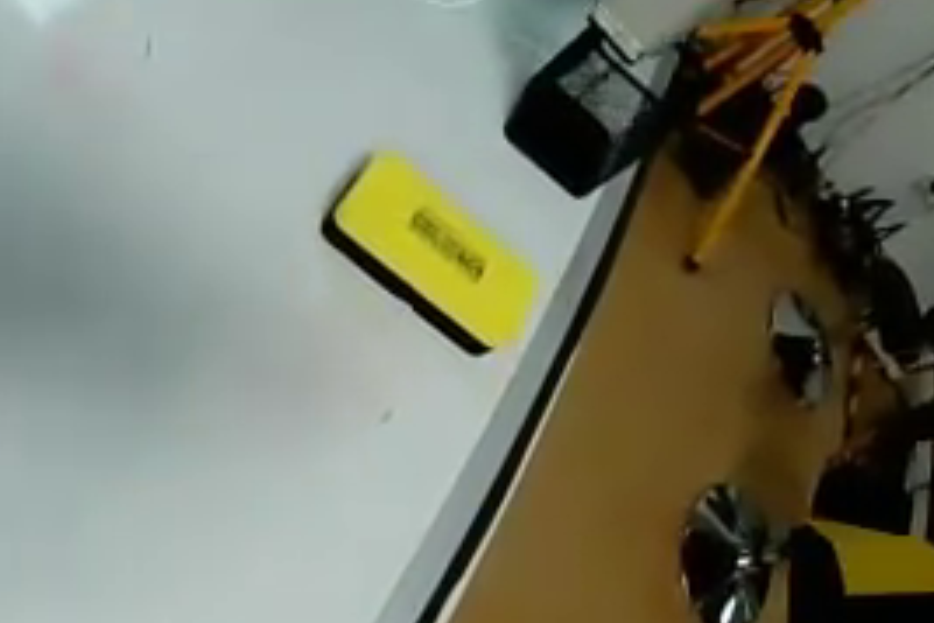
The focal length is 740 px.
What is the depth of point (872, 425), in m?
2.061
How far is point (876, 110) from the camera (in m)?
2.241
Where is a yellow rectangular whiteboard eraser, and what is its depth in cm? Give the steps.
Position in the image: (393, 218)
Edge pixels: (352, 186), (519, 329)
Span in pixels = sqrt((519 - 352)^2 + (329 - 186)^2) = 220 px
Physical span ≈ 11.1 cm
Distance from the camera = focal length * physical span / span in pixels = 740 * 11.1 / 220 = 37.3 cm
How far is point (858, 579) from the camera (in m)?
0.068
